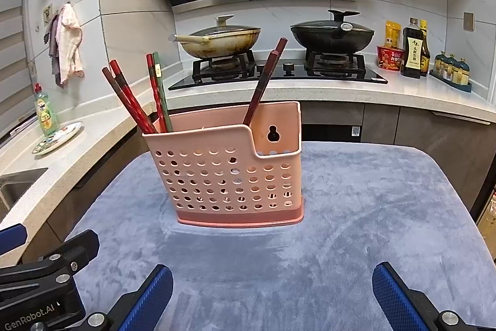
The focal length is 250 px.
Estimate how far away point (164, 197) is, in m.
0.400
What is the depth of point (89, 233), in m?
0.124
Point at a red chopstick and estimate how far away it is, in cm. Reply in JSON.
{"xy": [274, 55], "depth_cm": 19.5}
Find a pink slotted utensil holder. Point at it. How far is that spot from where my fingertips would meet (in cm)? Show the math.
Where the fingertips would meet: at (274, 266), depth ~ 12.9 cm
Pink slotted utensil holder: at (225, 174), depth ~ 27.9 cm
Forward = object depth - fingertip depth = 27.9 - 12.9 = 15.0 cm
Right of the fingertips ~ -5.5 cm
Down from the fingertips ~ -6.4 cm
Distance = sqrt(forward**2 + right**2 + down**2) = sqrt(15.0**2 + (-5.5)**2 + (-6.4)**2) = 17.2 cm
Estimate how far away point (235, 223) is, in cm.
33.1
